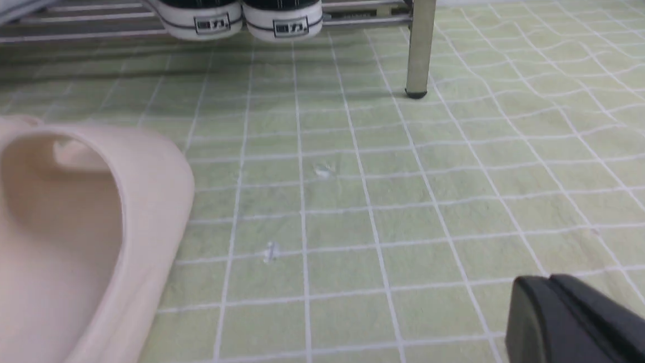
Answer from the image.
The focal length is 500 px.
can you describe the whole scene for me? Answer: a green cloth with white grid lines covers the surface, and it's a bit wrinkled on the right. a metal rack stands at the back with two white and black cup-like items on it, and a beige, open, hollow object sits on the left. a dark gripper part pokes in at the bottom right corner.
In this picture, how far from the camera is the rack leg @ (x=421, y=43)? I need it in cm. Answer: Its depth is about 47 centimeters.
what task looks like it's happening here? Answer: it's not clear from this one frame, but it may involve handling the cup-like items on the rack.
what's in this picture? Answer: a light green tablecloth with a white grid pattern, with a beige hollow object on the left, part of a metal rack holding two black and white cup-like items at the top, and a dark gripper tip at the lower right.
